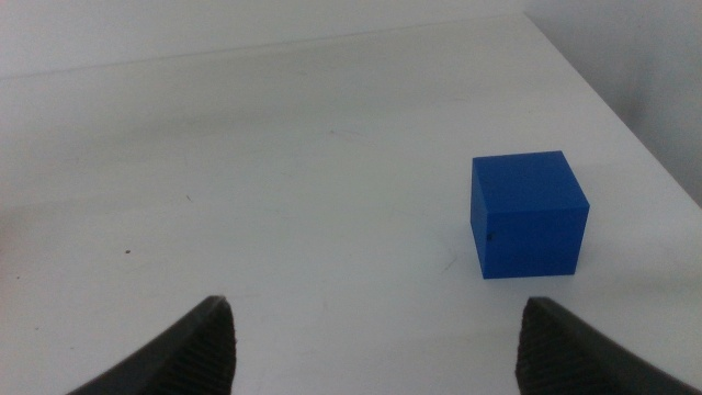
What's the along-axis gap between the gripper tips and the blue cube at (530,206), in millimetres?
138 millimetres
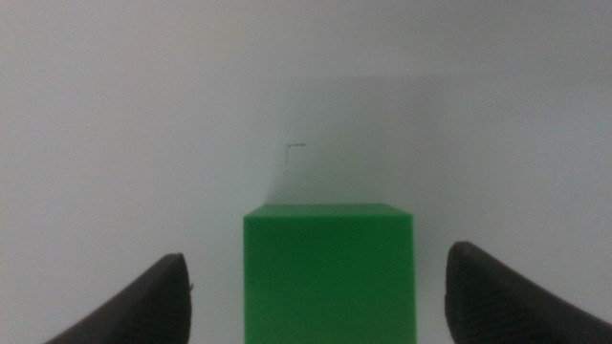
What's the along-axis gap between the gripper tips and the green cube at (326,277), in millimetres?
16 millimetres
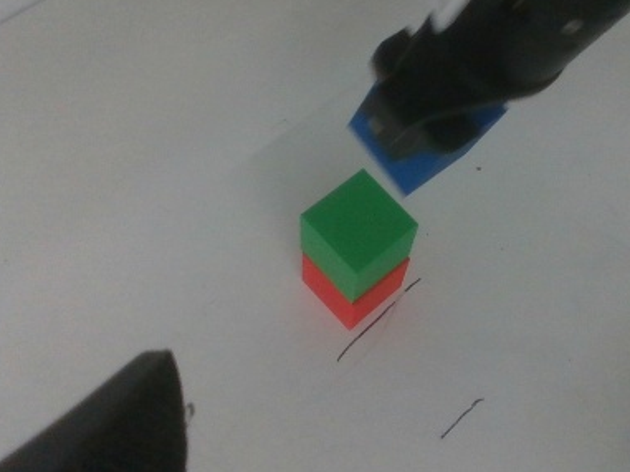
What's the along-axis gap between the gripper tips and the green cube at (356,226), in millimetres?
282 millimetres
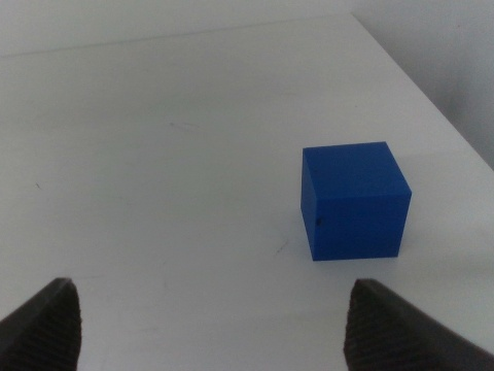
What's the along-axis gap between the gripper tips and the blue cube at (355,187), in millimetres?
145 millimetres
